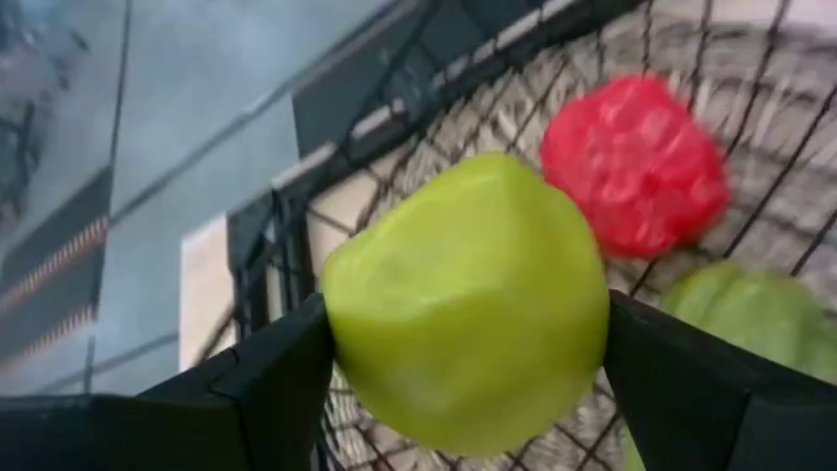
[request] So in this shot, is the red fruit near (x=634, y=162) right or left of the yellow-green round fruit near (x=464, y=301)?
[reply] right
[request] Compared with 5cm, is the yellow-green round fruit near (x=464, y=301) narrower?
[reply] no
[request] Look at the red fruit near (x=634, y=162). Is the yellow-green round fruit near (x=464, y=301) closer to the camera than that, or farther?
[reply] closer
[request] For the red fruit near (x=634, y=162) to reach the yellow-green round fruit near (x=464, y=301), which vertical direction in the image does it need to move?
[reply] down
